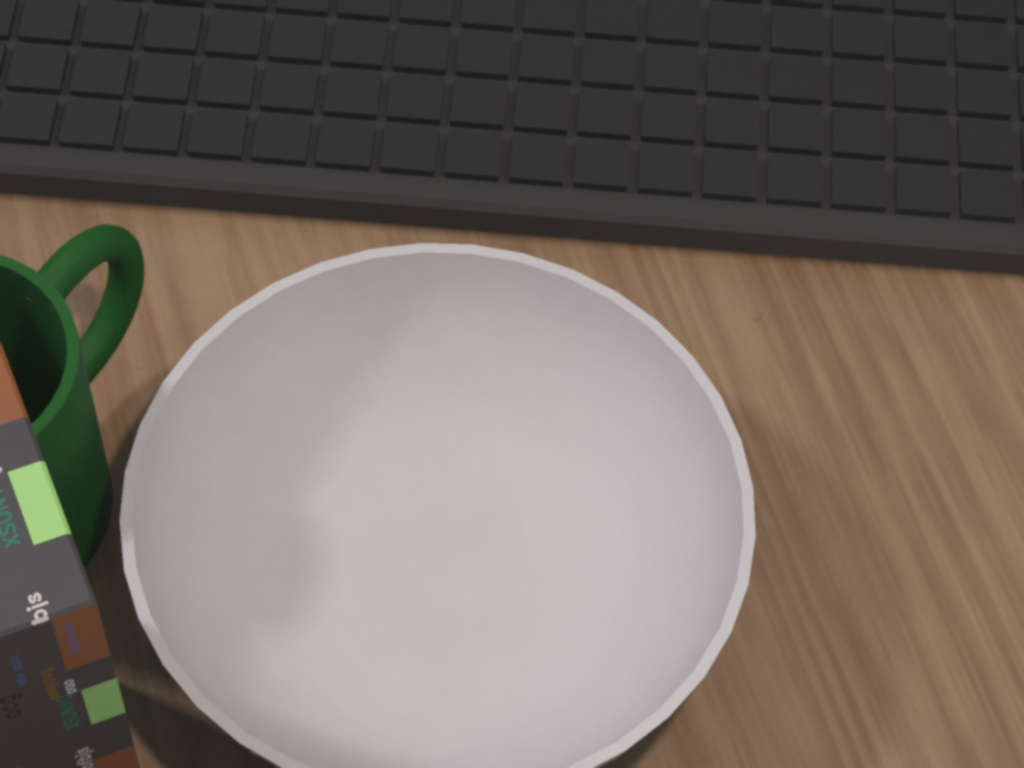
depth of pixel [970, 326]
No need to be exact. Answer in a sentence.
=> The camera sees pixel [970, 326] at a depth of 27 inches.
How far does the camera sit from the bowl located at [437, 516]? No need to be exact. Answer in a sentence.
=> The camera is separated from the bowl located at [437, 516] by 26 inches.
Estimate the real-world distance between the mug located at [42, 364] and the bowl located at [437, 516]. No need to be exact. Answer in a sentence.
=> The 3D distance between the mug located at [42, 364] and the bowl located at [437, 516] comes to 5 inches.
What's the distance from my viewpoint to pixel [936, 737]? No need to be exact. Answer in a sentence.
=> Seen from the camera, pixel [936, 737] lies at a depth of 25 inches.
